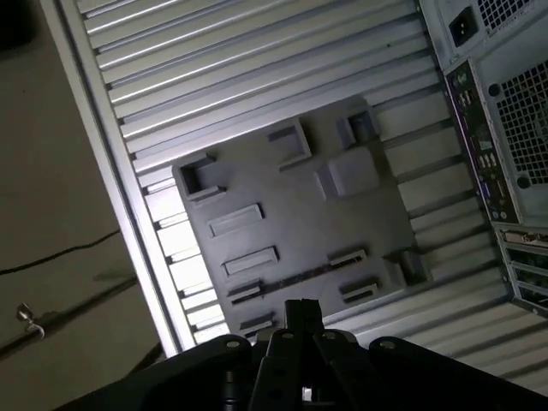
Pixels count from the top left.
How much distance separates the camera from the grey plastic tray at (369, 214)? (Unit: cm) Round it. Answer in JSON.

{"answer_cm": 36}

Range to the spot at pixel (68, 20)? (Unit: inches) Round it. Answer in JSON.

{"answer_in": 14}

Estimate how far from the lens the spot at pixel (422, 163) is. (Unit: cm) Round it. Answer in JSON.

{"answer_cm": 36}

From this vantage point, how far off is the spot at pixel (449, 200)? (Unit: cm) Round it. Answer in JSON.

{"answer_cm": 36}

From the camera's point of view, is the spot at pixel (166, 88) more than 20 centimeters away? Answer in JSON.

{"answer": true}

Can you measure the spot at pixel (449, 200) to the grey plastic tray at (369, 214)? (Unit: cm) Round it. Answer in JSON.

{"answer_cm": 9}

